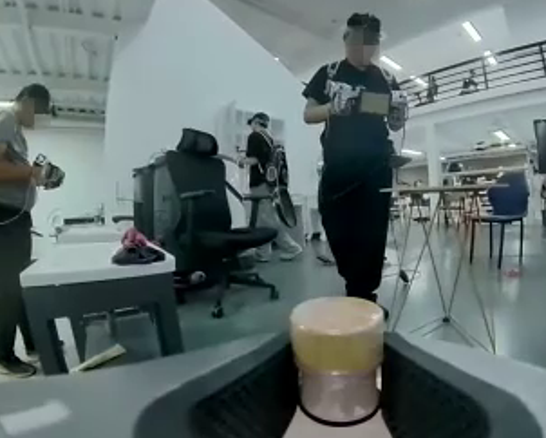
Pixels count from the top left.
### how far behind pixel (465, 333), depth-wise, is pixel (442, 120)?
3.79 m

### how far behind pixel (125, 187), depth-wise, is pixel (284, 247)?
0.89 m

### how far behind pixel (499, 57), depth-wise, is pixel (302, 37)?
2.92 m

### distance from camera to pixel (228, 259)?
1.89 m

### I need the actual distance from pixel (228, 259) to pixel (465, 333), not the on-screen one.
1.48 m

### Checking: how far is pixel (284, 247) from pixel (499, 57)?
5.88 m

